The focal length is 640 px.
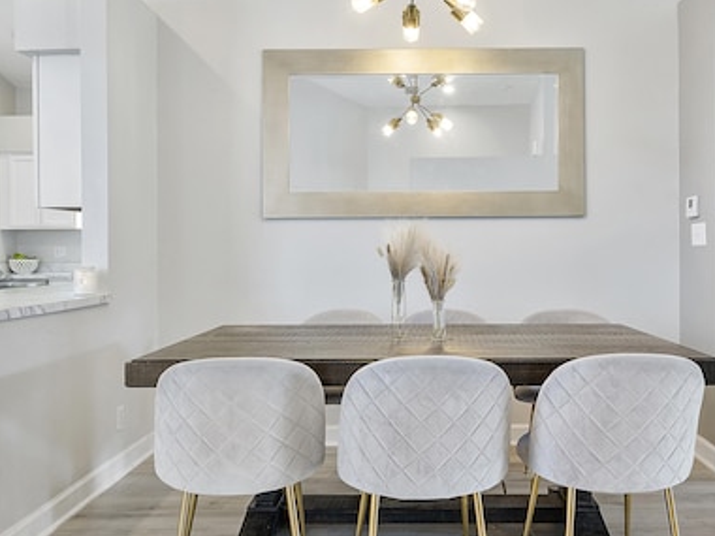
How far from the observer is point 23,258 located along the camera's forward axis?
6.52 meters

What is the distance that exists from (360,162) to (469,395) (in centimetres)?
217

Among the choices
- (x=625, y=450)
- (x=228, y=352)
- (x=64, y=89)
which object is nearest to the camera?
(x=625, y=450)

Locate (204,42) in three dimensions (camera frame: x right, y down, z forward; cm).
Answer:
(-88, -132, 379)

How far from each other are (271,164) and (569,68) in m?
1.80

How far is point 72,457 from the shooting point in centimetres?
292

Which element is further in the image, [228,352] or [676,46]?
[676,46]

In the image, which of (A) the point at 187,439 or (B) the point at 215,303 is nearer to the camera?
(A) the point at 187,439

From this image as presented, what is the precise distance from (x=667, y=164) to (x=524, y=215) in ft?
2.89

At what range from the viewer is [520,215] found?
362cm

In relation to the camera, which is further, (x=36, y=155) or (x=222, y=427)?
(x=36, y=155)

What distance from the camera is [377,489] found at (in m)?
1.85

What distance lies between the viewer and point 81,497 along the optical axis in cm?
297

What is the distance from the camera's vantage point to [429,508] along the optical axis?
2479 mm

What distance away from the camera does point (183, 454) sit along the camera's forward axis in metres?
1.90

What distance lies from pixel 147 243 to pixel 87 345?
0.86m

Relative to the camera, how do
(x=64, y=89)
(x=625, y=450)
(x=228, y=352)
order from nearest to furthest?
(x=625, y=450) → (x=228, y=352) → (x=64, y=89)

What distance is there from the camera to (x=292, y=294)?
3810 mm

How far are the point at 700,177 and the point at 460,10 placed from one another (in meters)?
1.64

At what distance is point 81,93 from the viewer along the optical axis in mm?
3196

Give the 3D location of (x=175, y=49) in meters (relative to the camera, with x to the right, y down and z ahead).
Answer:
(-1.05, -1.28, 3.81)

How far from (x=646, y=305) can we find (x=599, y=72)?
1.38 m

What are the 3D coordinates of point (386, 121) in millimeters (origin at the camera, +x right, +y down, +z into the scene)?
(177, -855, 3694)
